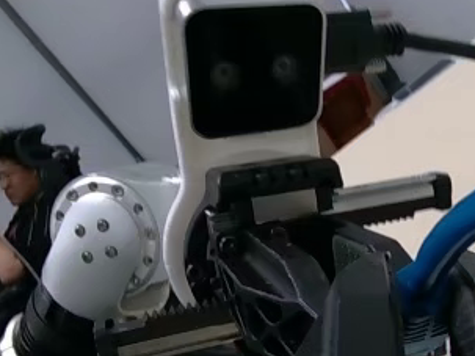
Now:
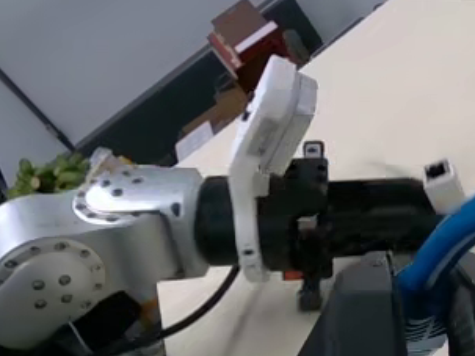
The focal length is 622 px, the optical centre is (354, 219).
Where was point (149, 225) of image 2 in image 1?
moved
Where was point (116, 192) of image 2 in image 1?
moved
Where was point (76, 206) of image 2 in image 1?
moved
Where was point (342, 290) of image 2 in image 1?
on the gripper
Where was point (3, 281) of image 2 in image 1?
moved
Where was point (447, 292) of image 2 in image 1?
on the gripper
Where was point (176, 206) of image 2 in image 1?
moved
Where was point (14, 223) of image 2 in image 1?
moved
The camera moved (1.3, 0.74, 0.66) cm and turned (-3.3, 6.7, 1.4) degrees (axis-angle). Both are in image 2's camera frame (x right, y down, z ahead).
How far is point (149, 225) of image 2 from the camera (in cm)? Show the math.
In image 1: it moved, so can't triangulate
Depth ≈ 29.8 cm
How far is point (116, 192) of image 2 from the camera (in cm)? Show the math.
In image 1: it moved, so can't triangulate
Depth ≈ 30.7 cm
